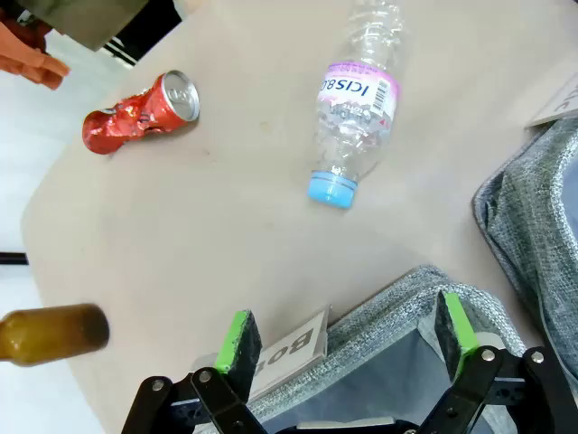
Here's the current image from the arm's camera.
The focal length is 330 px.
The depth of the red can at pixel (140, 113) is 27 cm.
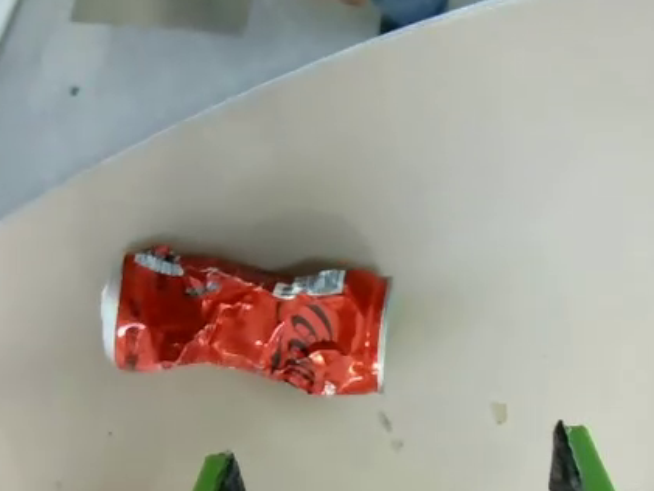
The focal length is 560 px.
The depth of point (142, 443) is 28 cm.
